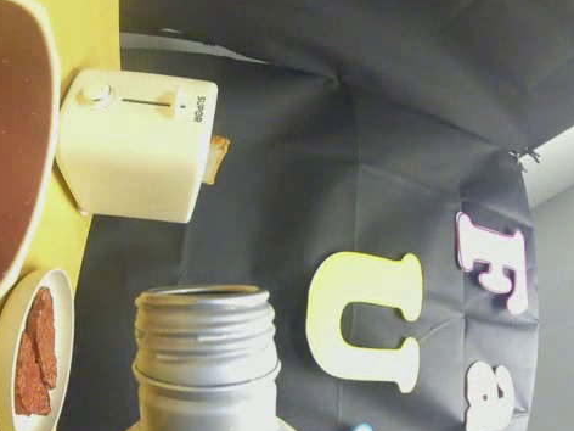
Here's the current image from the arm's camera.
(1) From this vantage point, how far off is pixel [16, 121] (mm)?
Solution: It's about 85 mm away.
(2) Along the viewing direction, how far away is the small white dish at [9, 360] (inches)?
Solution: Looks like 8.1 in.
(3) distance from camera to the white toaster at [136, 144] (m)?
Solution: About 0.334 m from the camera.
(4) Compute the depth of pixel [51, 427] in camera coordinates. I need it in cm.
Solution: Around 28.3 cm.
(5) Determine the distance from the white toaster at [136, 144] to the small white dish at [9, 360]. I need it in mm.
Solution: Somewhere around 232 mm.
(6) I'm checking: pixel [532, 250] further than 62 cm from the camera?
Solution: yep
